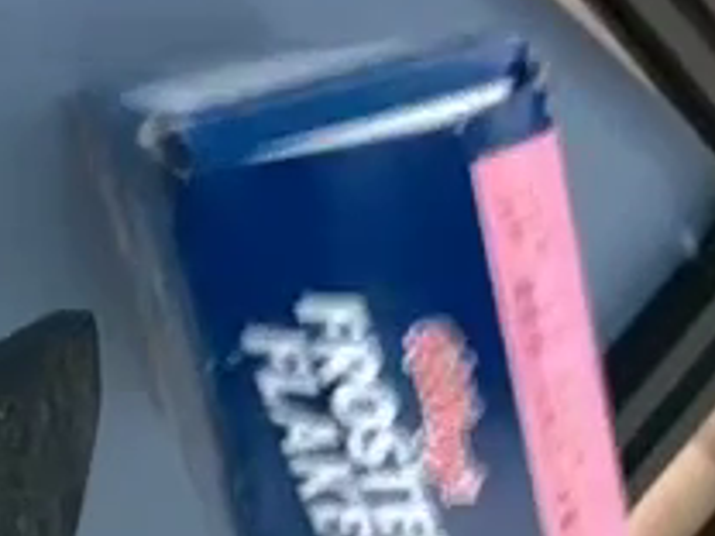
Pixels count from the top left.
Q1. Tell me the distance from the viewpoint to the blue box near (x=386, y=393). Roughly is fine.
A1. Approx. 11 cm.

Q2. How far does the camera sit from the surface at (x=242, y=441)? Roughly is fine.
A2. Approx. 11 cm.

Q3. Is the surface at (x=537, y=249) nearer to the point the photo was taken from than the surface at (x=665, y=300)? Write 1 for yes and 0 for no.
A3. 1

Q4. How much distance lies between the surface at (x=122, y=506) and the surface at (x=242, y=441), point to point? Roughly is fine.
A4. Approx. 14 cm.

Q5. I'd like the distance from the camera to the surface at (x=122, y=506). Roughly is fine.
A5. Approx. 24 cm.

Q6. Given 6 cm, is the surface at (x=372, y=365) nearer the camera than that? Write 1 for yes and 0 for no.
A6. 0

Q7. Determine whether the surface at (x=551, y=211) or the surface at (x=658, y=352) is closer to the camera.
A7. The surface at (x=551, y=211).

